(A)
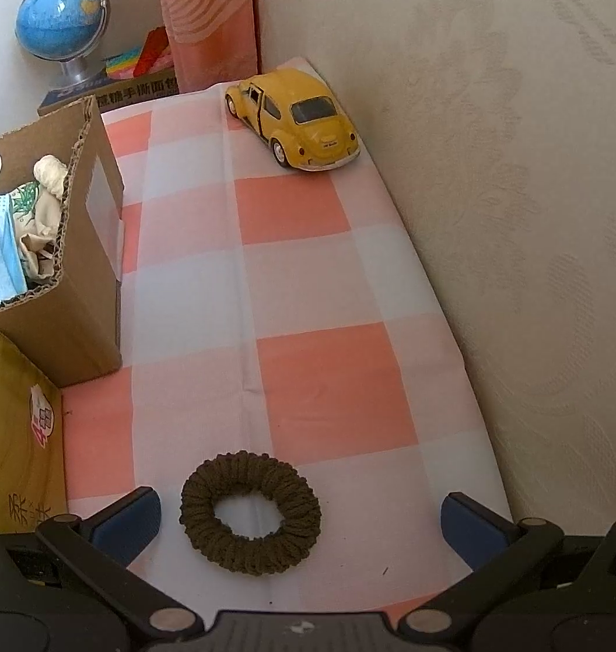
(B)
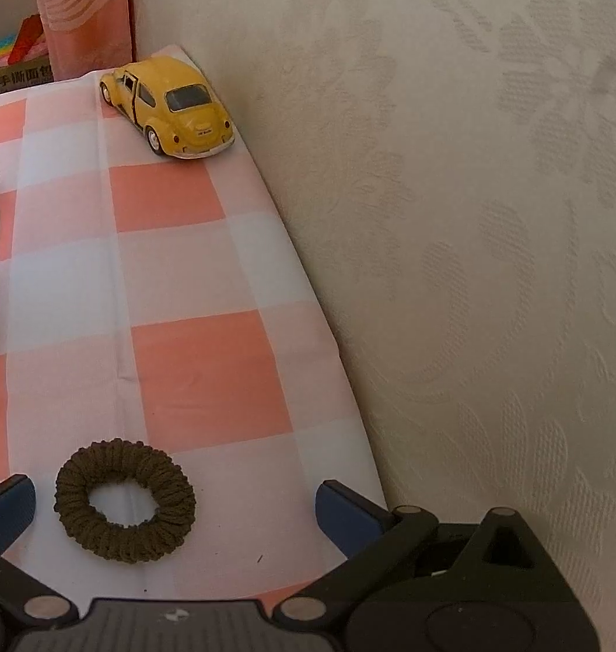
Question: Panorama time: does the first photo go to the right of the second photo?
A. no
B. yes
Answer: A

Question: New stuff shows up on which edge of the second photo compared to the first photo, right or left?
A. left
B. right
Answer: B

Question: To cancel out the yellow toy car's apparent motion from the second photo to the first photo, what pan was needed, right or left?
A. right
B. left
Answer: A

